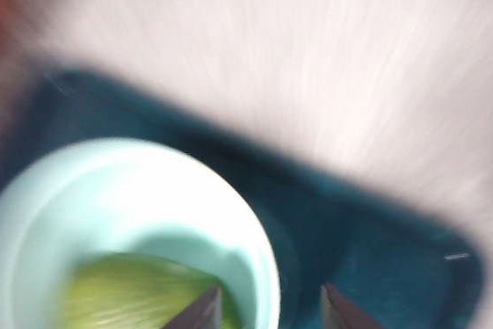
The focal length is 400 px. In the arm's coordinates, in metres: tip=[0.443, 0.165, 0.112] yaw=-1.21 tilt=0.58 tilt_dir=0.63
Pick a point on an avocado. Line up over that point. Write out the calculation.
Avocado: at (126, 305)
Going straight down, the gripper lands at: (282, 295)
Gap right in the picture ≈ -0.060 m
Gap up in the picture ≈ -0.004 m
Picture right, in the arm's axes = (cos(yaw), sin(yaw)) = (cos(-1.21), sin(-1.21)) = (0.353, -0.936)
Picture up, in the arm's axes = (-sin(yaw), cos(yaw)) = (0.936, 0.353)
Move = gap right × picture right + gap up × picture up = -0.060 × (0.353, -0.936) + (-0.004) × (0.936, 0.353) = (-0.025, 0.055) m
Goal = tip + move = (0.443, 0.165) + (-0.025, 0.055) = (0.418, 0.220) m
Distance to move = √((-0.025)² + 0.055²) = 0.060 m
Lined up before the move (within 0.02 m)? 0.060 ≥ 0.02, so no
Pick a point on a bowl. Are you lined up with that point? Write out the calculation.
Bowl: at (33, 222)
Going straight down, the gripper lands at: (282, 295)
Gap right in the picture ≈ -0.108 m
Gap up in the picture ≈ 0.029 m
Picture right, in the arm's axes = (cos(yaw), sin(yaw)) = (cos(-1.21), sin(-1.21)) = (0.353, -0.936)
Picture up, in the arm's axes = (-sin(yaw), cos(yaw)) = (0.936, 0.353)
Move = gap right × picture right + gap up × picture up = -0.108 × (0.353, -0.936) + 0.029 × (0.936, 0.353) = (-0.011, 0.111) m
Goal = tip + move = (0.443, 0.165) + (-0.011, 0.111) = (0.432, 0.276) m
Distance to move = √((-0.011)² + 0.111²) = 0.112 m
Lined up (within 0.02 m)? 0.112 ≥ 0.02, so no
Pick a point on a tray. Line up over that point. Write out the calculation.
Tray: at (376, 249)
Going straight down, the gripper lands at: (282, 295)
Gap right in the picture ≈ 0.039 m
Gap up in the picture ≈ 0.022 m
Picture right, in the arm's axes = (cos(yaw), sin(yaw)) = (cos(-1.21), sin(-1.21)) = (0.353, -0.936)
Picture up, in the arm's axes = (-sin(yaw), cos(yaw)) = (0.936, 0.353)
Move = gap right × picture right + gap up × picture up = 0.039 × (0.353, -0.936) + 0.022 × (0.936, 0.353) = (0.034, -0.029) m
Goal = tip + move = (0.443, 0.165) + (0.034, -0.029) = (0.477, 0.136) m
Distance to move = √(0.034² + (-0.029)²) = 0.045 m
Lined up before the move (within 0.02 m)? 0.045 ≥ 0.02, so no
